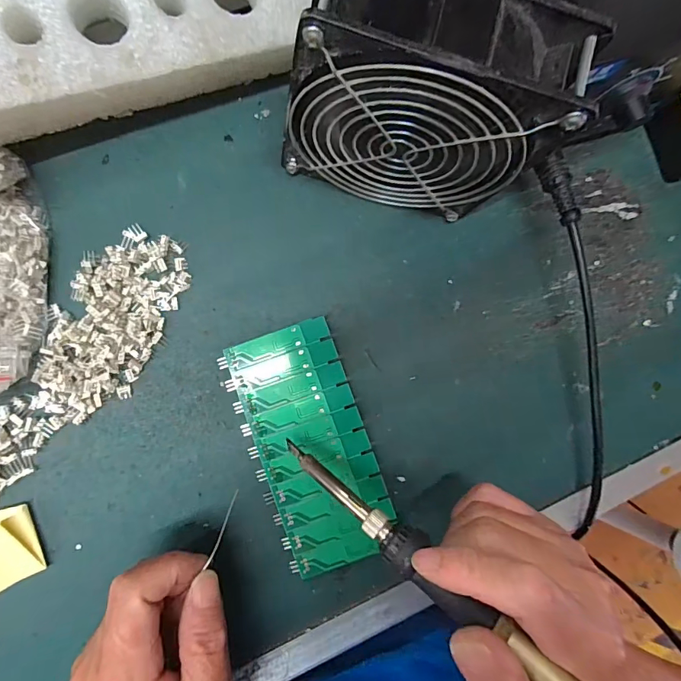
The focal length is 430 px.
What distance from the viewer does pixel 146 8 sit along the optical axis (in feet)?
0.650

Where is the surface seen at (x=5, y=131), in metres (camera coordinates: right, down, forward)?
(-0.169, -0.105, 0.196)

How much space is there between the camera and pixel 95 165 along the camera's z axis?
243 millimetres

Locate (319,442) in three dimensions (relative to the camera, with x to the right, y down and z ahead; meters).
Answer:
(-0.014, 0.059, 0.251)

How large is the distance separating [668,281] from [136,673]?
1.229 ft

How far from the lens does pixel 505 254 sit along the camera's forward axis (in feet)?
0.956

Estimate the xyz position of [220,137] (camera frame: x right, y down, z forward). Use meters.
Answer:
(-0.077, -0.127, 0.260)

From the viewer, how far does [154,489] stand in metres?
0.239

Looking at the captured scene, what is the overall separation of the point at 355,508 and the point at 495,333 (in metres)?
0.146

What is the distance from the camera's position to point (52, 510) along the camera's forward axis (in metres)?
0.227

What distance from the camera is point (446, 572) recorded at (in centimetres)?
17.9

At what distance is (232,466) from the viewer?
9.78 inches

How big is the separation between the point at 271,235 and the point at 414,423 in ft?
0.483

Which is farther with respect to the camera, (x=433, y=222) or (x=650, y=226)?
(x=650, y=226)

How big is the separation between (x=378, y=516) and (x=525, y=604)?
2.58 inches

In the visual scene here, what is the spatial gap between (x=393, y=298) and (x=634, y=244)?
0.169 m

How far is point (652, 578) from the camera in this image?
3.791ft

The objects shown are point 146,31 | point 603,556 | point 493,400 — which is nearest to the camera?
point 146,31

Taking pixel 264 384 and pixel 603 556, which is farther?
pixel 603 556

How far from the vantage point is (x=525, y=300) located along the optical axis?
11.55 inches

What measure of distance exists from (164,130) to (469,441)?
0.273 m

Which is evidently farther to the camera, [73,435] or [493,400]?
[493,400]

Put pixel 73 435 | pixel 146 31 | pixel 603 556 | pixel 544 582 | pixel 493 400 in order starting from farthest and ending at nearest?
1. pixel 603 556
2. pixel 493 400
3. pixel 73 435
4. pixel 146 31
5. pixel 544 582
